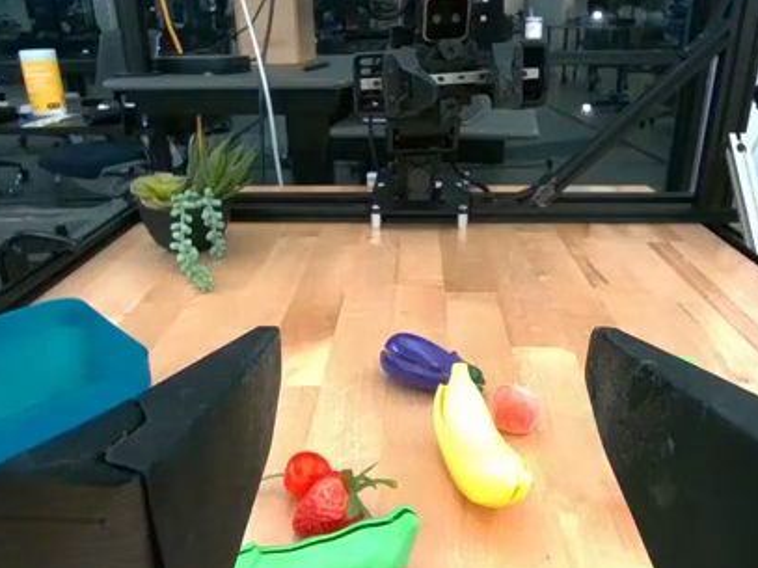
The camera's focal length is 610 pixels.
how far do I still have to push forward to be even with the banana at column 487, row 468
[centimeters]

14.5 centimeters.

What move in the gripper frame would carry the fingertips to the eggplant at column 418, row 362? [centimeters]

The fingertips will meet the eggplant at column 418, row 362 after a gripper-frame move of 1.2 centimeters right, 15.3 centimeters down and 25.8 centimeters forward.

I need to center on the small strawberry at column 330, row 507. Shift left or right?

Looks like left.

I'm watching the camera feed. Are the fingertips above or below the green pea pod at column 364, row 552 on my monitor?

The fingertips appear above the green pea pod at column 364, row 552 in the photo.

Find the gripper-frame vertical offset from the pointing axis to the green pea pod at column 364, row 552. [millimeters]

In the end effector's frame, the vertical correction needed to align with the green pea pod at column 364, row 552 is 151 millimeters down.

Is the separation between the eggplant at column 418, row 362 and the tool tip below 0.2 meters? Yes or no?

no

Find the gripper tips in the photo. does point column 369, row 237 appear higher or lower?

Point column 369, row 237 is higher in the photo.

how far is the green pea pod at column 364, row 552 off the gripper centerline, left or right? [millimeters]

19 millimeters left, more or less.

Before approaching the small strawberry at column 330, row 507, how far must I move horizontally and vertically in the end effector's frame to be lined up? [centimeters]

The gripper should go 3.6 centimeters left and 15.6 centimeters down.

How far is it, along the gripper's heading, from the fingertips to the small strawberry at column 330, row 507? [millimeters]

129 millimeters ahead.

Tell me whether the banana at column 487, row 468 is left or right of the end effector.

Right for the banana at column 487, row 468.

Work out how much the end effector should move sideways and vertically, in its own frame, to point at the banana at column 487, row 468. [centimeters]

Aligning the claw with the banana at column 487, row 468 in the tool frame takes 4.0 centimeters right and 14.6 centimeters down.

